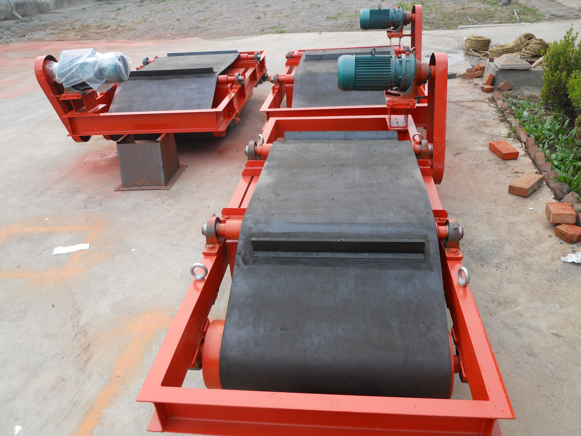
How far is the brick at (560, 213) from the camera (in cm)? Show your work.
Endpoints: (545, 213), (575, 213)
Actual size ≈ 16.6 cm
Apparent size = 575 - 545 = 30 px
Focal length ≈ 470 px
Distance = focal length * actual size / apparent size = 470 * 16.6 / 30 = 260.1 cm
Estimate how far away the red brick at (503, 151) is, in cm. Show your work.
Endpoints: (492, 141), (516, 158)
Actual size ≈ 22.1 cm
Apparent size = sqrt((516 - 492)^2 + (158 - 141)^2) = 29 px
Distance = focal length * actual size / apparent size = 470 * 22.1 / 29 = 358.2 cm
